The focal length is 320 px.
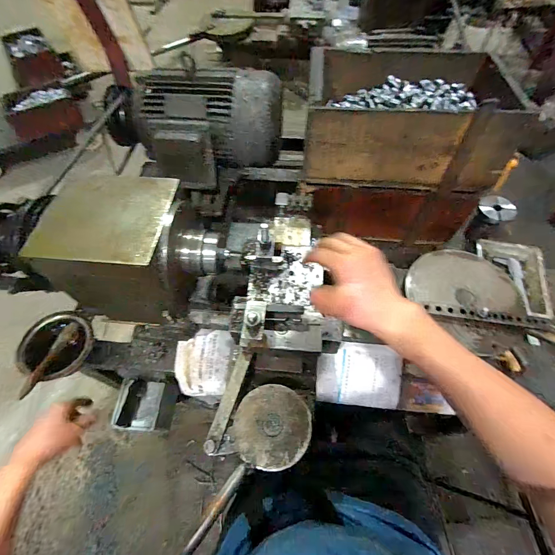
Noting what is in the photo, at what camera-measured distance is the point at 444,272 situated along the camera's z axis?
1.836 ft

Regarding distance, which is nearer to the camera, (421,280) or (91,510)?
(421,280)

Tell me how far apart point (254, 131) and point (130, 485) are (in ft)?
4.054

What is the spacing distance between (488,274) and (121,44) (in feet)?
3.160

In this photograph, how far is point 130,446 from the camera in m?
1.180

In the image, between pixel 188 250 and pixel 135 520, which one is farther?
pixel 135 520

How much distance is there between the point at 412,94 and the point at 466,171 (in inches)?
7.00

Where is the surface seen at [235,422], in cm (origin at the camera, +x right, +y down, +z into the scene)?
(-5.6, 19.1, 41.9)

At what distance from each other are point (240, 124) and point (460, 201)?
0.466 meters

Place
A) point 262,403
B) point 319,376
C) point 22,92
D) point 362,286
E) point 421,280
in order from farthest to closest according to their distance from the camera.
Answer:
point 22,92, point 319,376, point 421,280, point 262,403, point 362,286

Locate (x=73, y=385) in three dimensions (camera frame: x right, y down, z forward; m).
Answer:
(-0.740, 0.391, 1.140)

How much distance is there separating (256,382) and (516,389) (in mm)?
314

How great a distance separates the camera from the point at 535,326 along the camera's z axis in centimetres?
49.6

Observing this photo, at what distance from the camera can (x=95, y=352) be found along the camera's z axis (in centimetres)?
61.3

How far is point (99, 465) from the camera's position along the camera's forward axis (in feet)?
3.800

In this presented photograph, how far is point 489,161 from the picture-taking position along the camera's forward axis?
566 mm

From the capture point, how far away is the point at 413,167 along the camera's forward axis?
57.7 cm

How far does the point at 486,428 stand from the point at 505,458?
2.6 cm

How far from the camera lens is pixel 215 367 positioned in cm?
61.6

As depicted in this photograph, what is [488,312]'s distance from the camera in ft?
1.638

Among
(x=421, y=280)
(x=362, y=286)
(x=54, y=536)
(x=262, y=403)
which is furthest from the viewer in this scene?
(x=54, y=536)

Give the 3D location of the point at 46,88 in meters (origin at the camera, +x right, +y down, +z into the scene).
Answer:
(-1.369, -1.119, 1.833)

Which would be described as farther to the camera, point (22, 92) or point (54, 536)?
point (22, 92)
